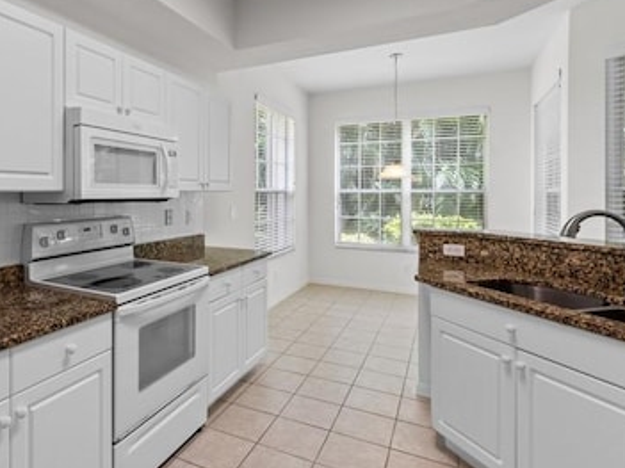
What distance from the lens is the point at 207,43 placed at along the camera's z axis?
110 inches

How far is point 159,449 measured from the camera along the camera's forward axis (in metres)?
2.04

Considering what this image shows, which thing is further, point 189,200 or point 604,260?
point 189,200

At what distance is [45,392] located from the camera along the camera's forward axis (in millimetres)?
1370

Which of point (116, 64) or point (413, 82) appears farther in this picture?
point (413, 82)

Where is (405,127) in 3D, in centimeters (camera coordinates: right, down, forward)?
(110, -142, 594)

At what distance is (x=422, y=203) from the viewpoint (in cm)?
606

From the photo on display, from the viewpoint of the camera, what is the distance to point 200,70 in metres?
3.30

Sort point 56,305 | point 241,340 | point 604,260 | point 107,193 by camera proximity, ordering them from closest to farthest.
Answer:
1. point 56,305
2. point 107,193
3. point 604,260
4. point 241,340

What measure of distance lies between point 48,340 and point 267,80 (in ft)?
12.9

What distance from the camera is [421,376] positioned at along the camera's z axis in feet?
10.5

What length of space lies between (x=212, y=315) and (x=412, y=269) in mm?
3902

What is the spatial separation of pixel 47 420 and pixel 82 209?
1.24 metres

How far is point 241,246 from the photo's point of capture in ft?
13.7

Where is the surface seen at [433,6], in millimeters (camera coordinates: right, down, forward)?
(645, -1306, 2574)

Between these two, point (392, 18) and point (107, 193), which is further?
point (392, 18)

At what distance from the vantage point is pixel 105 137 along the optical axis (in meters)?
1.86

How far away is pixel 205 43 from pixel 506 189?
4.18m

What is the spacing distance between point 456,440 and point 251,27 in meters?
2.71

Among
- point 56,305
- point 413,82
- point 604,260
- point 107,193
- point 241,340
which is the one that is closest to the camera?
point 56,305

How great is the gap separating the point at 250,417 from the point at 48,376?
150 cm

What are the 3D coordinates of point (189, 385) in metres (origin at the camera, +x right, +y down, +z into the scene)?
(-0.67, 0.80, 2.27)

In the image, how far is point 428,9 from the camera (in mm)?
2581
